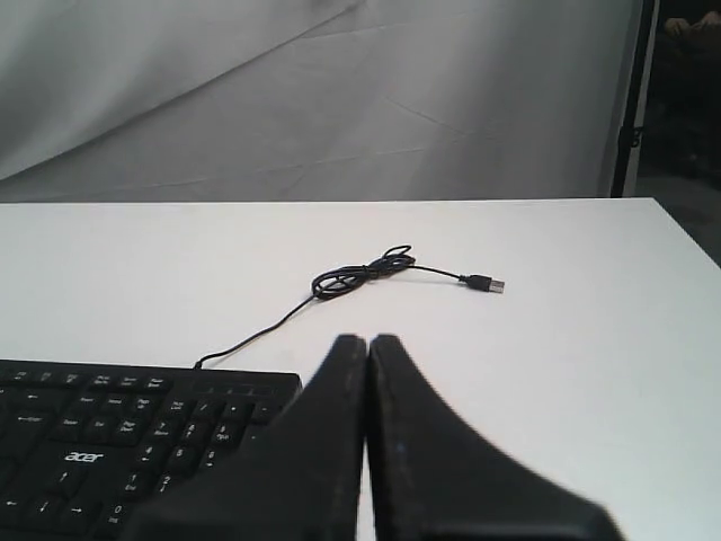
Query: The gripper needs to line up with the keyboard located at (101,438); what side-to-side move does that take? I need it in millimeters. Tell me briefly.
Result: Should be 157 mm left.
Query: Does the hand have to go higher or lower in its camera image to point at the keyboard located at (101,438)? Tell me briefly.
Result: Down, in the camera frame.
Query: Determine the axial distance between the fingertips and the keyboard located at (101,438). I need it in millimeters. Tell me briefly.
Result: 181 mm or so.
